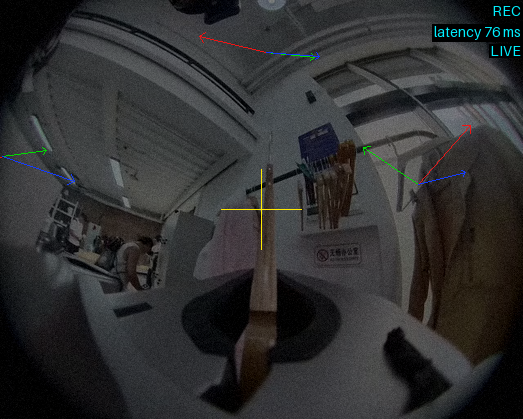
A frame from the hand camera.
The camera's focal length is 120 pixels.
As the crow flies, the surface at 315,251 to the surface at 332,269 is 130 mm.
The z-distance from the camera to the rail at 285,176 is 525 mm.
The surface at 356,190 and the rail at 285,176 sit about 415 mm from each other.
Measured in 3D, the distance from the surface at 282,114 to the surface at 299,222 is 1442 mm.
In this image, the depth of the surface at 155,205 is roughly 3867 mm.
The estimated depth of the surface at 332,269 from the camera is 544 mm.
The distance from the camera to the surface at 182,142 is 1593 mm.
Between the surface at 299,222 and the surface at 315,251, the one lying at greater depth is the surface at 299,222.
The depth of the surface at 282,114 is 1364 mm.
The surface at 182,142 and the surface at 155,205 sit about 3789 mm from each other.
